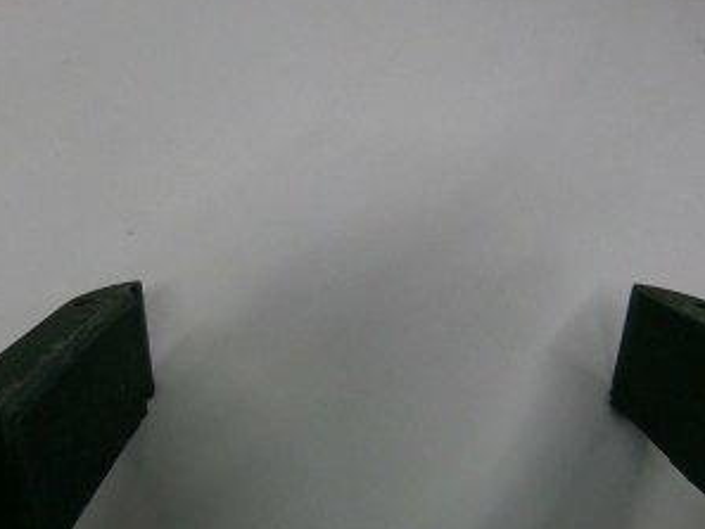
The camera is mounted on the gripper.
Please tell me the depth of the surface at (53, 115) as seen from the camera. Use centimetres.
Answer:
13.2 centimeters
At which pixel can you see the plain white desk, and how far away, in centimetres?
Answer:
(333, 129), 13.2 centimeters
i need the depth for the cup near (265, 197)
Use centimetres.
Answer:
can't see any cup
